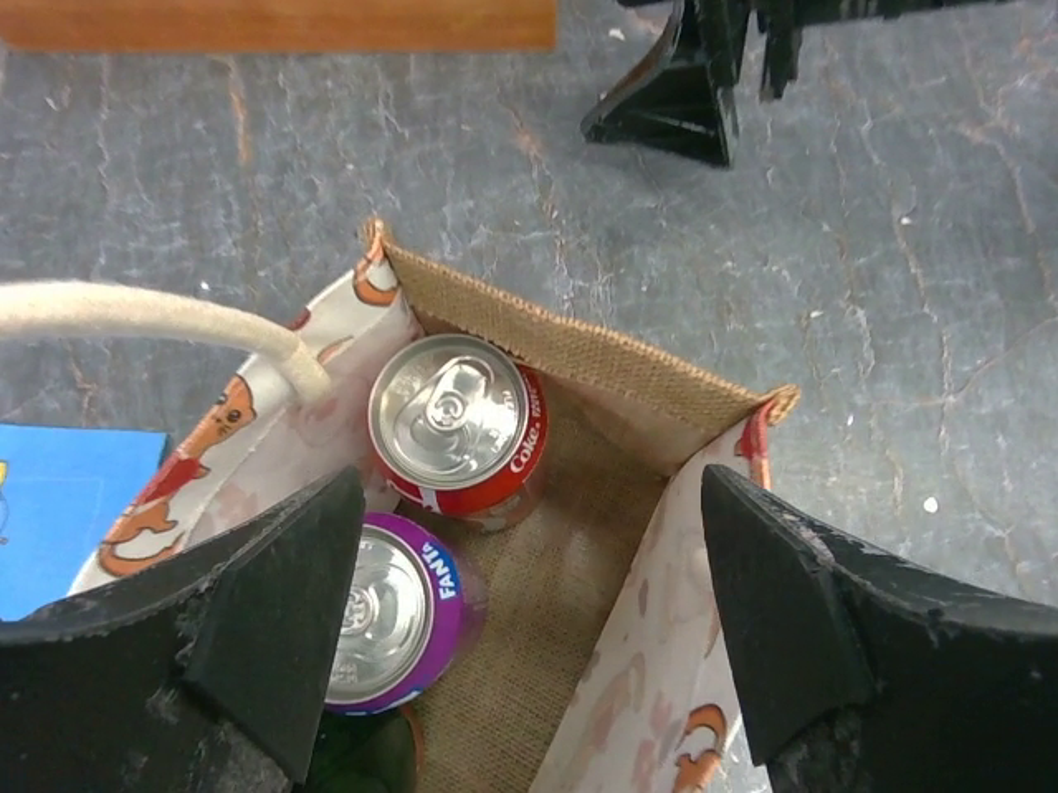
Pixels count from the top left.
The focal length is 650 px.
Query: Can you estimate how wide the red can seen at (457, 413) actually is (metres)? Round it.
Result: About 0.06 metres
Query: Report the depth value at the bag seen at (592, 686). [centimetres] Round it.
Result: About 28 centimetres
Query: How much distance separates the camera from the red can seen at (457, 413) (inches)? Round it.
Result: About 8 inches
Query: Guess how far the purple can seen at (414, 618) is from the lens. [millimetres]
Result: About 201 millimetres
